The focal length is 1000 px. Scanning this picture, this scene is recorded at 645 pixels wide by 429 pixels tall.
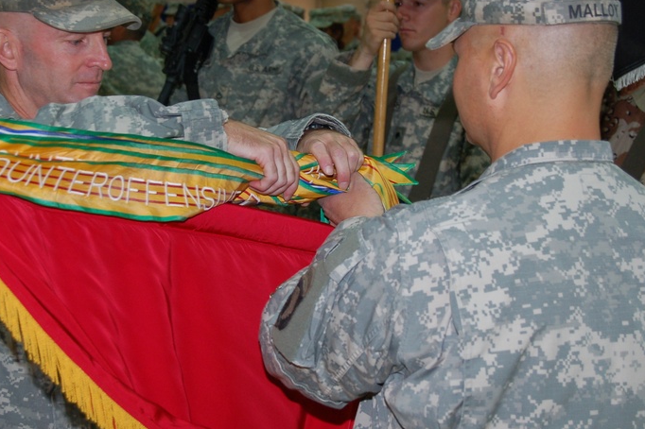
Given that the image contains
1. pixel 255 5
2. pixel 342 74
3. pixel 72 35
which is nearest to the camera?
pixel 72 35

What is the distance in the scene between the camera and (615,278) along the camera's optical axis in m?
1.21

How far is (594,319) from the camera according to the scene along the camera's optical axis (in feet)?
3.94

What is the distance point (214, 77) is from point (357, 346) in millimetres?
2871

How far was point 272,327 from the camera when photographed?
1.31 meters

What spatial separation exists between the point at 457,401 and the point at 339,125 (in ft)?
2.44

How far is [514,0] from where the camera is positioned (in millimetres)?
1296

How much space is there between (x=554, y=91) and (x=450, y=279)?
11.8 inches

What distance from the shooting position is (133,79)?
4.79 metres

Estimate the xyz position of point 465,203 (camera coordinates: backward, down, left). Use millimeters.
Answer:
(-1233, -13, -174)

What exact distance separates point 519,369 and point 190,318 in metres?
0.66

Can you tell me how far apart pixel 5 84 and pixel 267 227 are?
1.86 feet

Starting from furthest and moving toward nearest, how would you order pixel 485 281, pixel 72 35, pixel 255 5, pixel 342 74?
pixel 255 5 → pixel 342 74 → pixel 72 35 → pixel 485 281

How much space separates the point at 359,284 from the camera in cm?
121

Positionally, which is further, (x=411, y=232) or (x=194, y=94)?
(x=194, y=94)

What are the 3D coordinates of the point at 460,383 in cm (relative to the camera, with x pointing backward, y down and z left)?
(-119, 20, -16)

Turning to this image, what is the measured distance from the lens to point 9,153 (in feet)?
4.80

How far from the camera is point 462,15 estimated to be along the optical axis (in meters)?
1.38

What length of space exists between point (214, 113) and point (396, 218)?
0.51m

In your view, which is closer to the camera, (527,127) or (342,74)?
(527,127)

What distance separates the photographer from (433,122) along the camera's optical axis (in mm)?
3375

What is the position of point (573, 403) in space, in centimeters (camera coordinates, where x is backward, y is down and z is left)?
(-121, 22, -30)

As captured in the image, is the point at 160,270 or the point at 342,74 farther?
the point at 342,74
